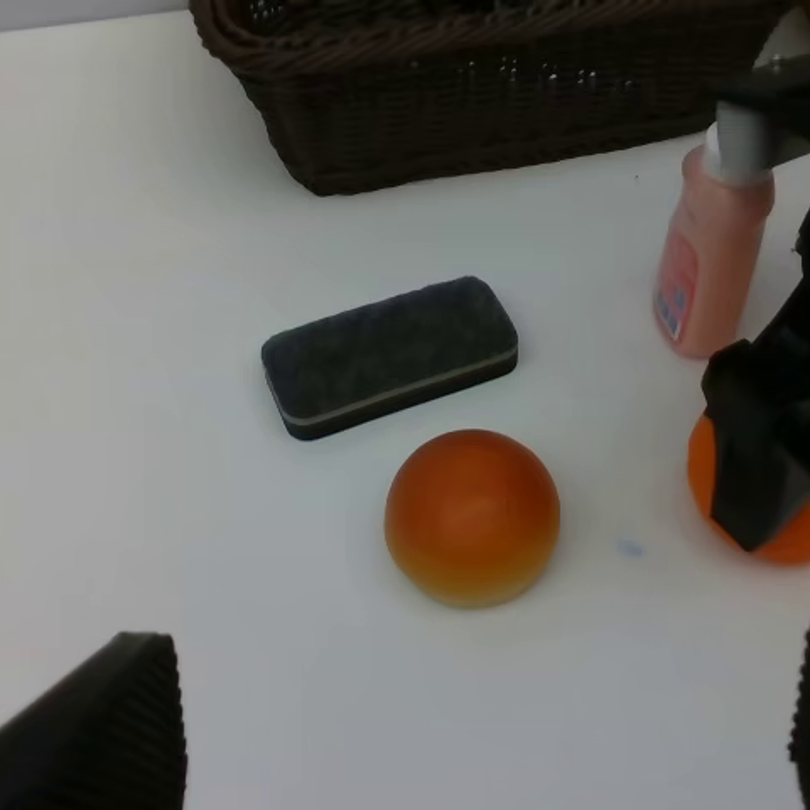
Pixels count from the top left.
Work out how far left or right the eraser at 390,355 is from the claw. Probably 33 millimeters left.
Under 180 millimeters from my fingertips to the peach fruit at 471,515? no
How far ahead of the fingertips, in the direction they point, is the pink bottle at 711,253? I'd say 313 millimeters.
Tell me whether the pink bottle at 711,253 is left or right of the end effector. The answer is right.
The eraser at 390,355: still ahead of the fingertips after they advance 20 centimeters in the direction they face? yes
